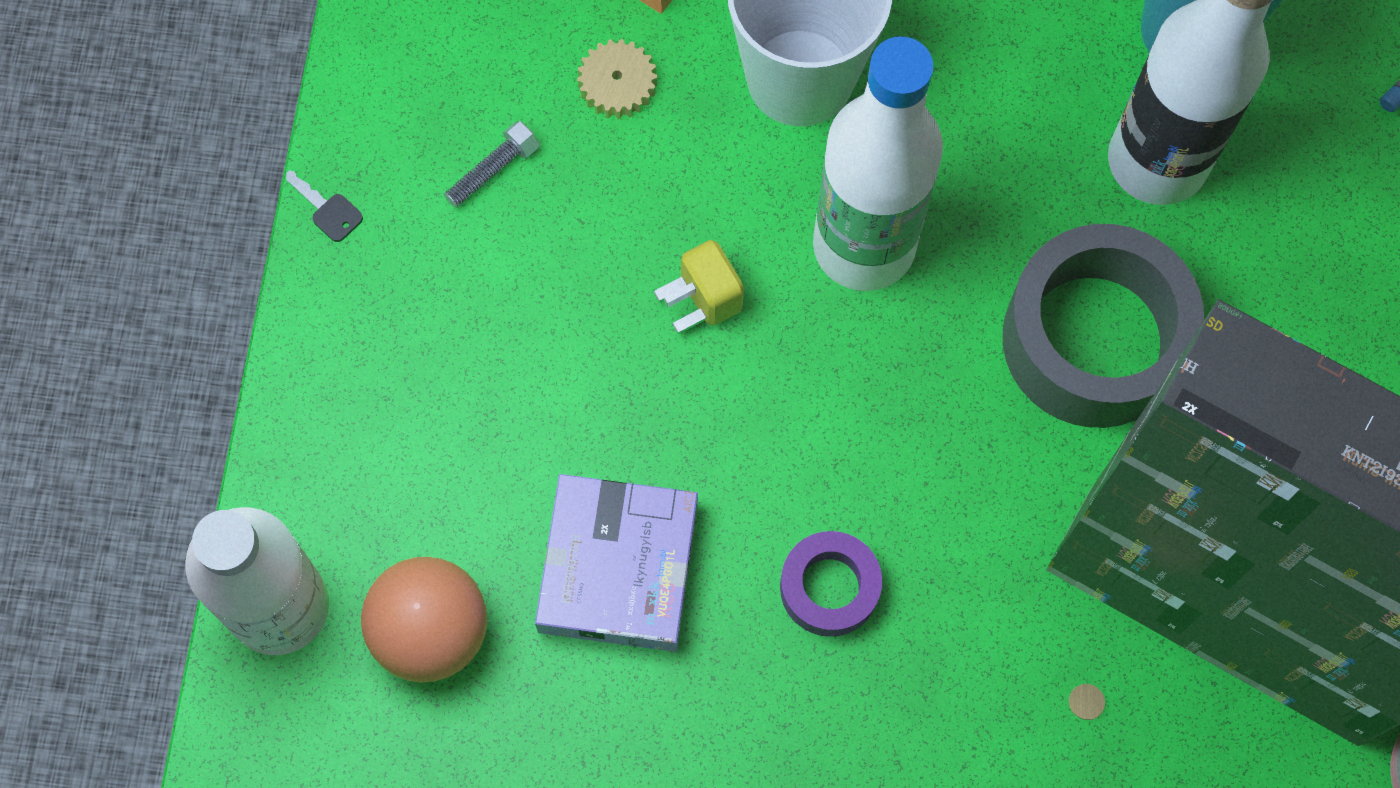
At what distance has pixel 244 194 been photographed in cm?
221.3

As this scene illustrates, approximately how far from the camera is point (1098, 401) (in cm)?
119.3

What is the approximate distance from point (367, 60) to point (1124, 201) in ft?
1.491

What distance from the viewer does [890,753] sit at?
1.182 meters

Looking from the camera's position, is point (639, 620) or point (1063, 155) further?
point (1063, 155)

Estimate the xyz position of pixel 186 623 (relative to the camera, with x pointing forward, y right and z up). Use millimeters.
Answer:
(2080, -487, -218)

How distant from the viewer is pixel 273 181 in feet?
7.274

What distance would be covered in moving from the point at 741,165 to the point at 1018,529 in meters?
0.267

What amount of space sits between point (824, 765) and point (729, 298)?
0.857ft

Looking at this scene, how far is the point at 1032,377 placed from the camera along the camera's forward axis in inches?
47.84

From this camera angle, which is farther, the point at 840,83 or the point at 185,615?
the point at 185,615

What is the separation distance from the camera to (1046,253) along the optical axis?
121.8cm

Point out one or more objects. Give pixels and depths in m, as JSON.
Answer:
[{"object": "bottle", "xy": [879, 172], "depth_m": 1.116}]

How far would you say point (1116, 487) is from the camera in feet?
3.397

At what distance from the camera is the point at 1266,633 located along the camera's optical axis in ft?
3.617

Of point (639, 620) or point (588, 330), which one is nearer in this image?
point (639, 620)

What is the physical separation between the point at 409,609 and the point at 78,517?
1.071 metres

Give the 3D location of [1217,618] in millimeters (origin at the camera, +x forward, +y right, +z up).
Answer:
(1124, 265, -115)
